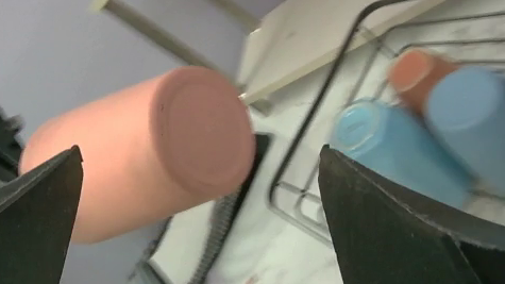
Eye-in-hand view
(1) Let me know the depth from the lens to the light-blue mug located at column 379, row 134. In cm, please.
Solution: roughly 32.4 centimeters
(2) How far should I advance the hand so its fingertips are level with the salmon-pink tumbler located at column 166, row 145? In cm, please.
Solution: roughly 1.6 centimeters
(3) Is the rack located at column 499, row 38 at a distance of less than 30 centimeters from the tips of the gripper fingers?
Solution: no
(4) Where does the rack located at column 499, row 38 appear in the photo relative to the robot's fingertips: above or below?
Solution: above
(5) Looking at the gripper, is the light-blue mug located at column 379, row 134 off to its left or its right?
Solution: right
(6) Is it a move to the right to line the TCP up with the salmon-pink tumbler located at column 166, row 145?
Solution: no
